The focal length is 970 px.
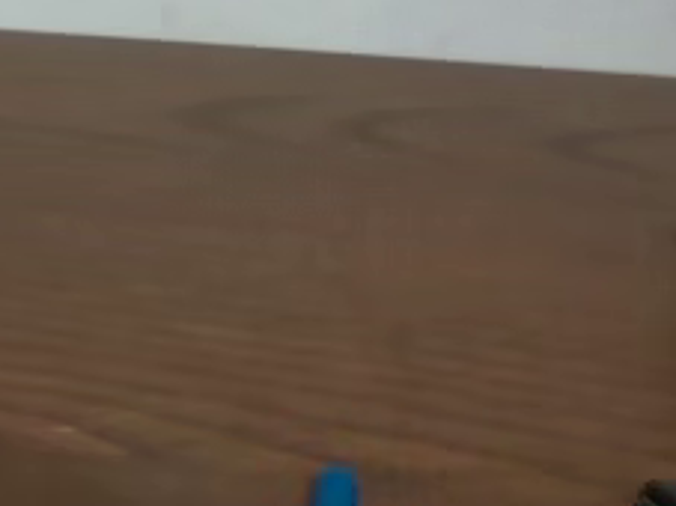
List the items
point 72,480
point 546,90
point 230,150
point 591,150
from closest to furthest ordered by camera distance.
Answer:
point 72,480 → point 230,150 → point 591,150 → point 546,90

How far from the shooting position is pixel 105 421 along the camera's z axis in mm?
337

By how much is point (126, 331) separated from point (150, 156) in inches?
5.54

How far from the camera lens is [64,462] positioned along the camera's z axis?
1.047 ft

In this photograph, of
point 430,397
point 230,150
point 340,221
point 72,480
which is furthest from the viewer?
point 230,150

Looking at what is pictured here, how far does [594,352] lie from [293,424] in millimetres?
129

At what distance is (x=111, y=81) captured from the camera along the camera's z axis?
555 millimetres

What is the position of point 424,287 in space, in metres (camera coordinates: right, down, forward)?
(0.035, 0.014, 0.428)

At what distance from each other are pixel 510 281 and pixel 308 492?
0.155m

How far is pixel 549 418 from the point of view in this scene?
1.218 ft

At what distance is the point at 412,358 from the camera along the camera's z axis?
38.8 cm

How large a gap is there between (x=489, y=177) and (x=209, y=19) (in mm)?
212

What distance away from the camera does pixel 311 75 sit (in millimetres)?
591

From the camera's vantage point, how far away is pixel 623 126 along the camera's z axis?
1.892ft

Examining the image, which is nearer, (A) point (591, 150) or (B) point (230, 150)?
(B) point (230, 150)

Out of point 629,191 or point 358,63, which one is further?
point 358,63

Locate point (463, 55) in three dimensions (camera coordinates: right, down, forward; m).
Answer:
(0.076, -0.125, 0.625)

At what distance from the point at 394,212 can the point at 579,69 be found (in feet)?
0.736

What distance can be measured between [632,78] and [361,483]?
15.56 inches

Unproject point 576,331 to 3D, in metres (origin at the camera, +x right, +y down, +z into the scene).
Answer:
(0.093, 0.031, 0.417)

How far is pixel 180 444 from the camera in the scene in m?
0.334

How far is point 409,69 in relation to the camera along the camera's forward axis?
614 mm

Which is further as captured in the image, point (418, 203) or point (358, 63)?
point (358, 63)
